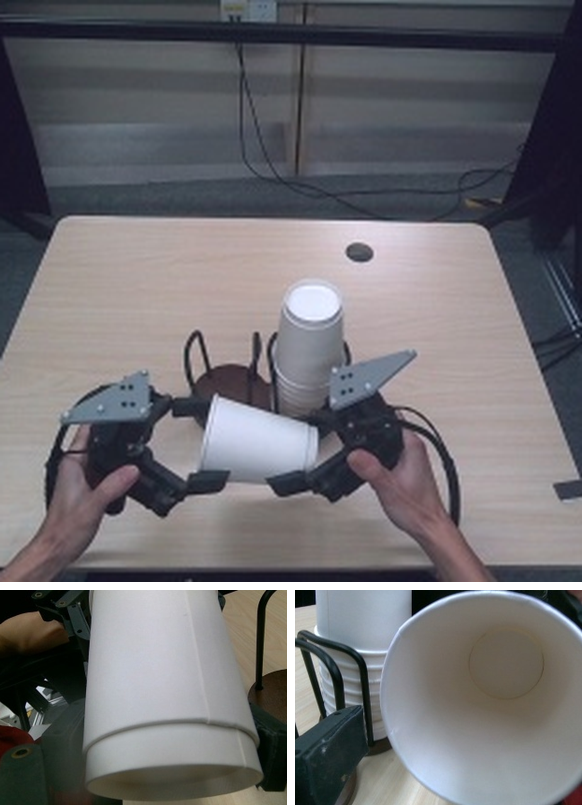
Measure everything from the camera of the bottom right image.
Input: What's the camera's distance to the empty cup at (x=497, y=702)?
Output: About 15.6 centimetres
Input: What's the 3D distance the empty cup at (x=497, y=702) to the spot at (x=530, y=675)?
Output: About 3.1 centimetres
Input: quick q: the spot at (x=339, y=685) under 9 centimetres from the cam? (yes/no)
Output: No
